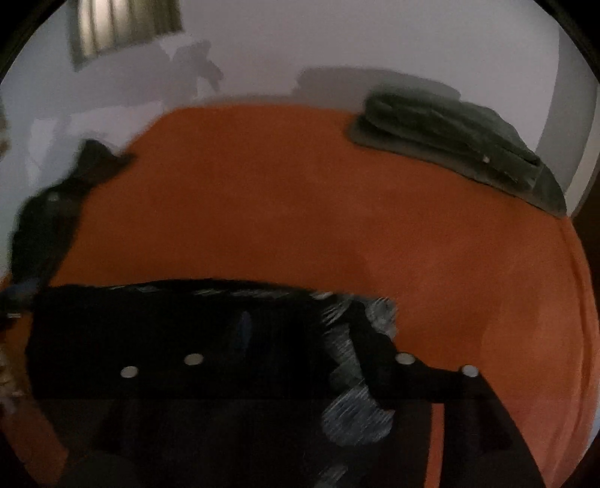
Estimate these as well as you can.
how far away is the point at (320, 104) from the camera in this shot
Report lengths in centimetres. Just the number.
64.5
Find the distance between the point at (209, 224) and the camera. Report lengths in centimetres. Just the number.
31.0
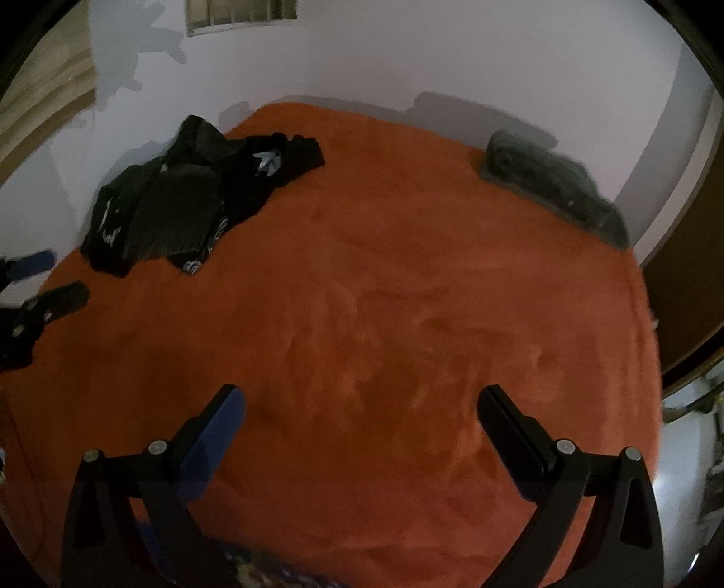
how far away is the point at (542, 111) from the camera in this shot
Report lengths in centimetres. Just the number.
64.4
Find the distance between the point at (369, 456) and the camera. Report lengths in centimetres. Just the number.
29.1
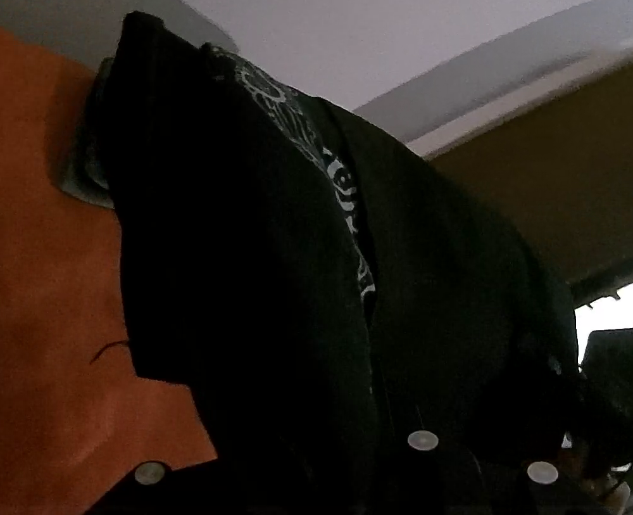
how far away is the point at (309, 5) from the camera in this shot
Report lengths in centimetres. Just the number.
63.5
Find the distance between the point at (89, 329) and the camera. Report lengths in centimetres. Just the number.
44.2
